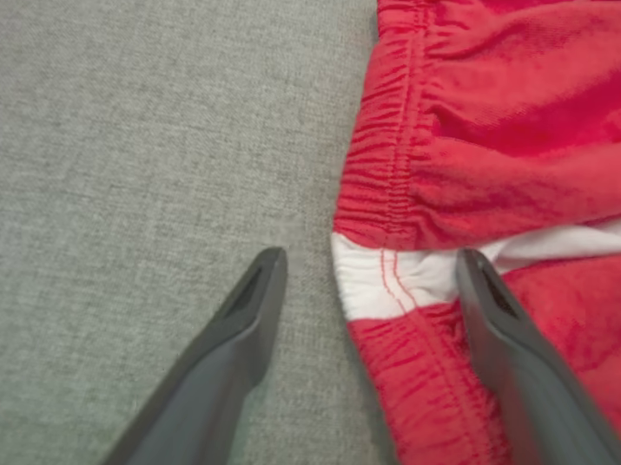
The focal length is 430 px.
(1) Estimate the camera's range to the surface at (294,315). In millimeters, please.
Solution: 103mm.
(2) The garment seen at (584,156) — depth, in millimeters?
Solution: 102mm.
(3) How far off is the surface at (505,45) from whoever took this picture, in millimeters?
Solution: 114mm.
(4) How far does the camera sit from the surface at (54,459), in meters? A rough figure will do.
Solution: 0.08m.
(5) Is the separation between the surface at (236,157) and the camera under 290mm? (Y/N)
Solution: Y.
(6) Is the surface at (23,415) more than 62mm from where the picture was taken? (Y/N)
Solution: Y.
